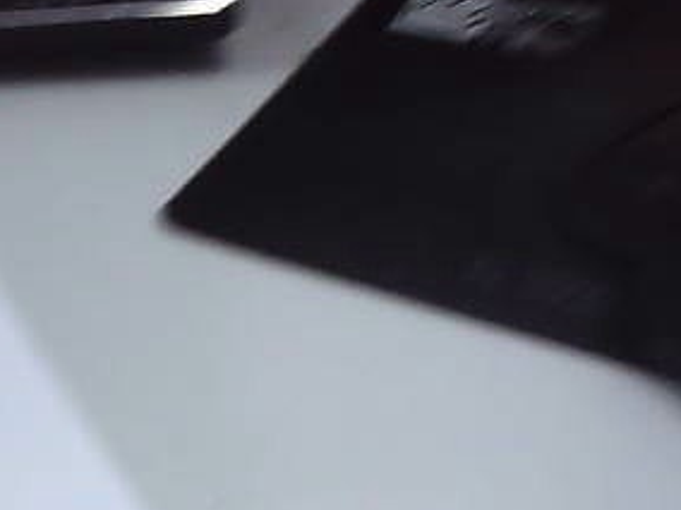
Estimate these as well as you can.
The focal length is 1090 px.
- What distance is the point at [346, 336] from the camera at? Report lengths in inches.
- The camera is 11.7 in from the point at [346, 336].
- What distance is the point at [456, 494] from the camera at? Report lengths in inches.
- The depth is 10.0 in.
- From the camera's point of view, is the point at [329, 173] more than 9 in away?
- Yes
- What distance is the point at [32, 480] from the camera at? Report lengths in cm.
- Depth: 25.0 cm.
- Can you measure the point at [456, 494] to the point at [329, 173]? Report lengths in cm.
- They're about 13.4 cm apart.
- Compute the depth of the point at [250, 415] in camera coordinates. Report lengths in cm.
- The point at [250, 415] sits about 27.1 cm away.
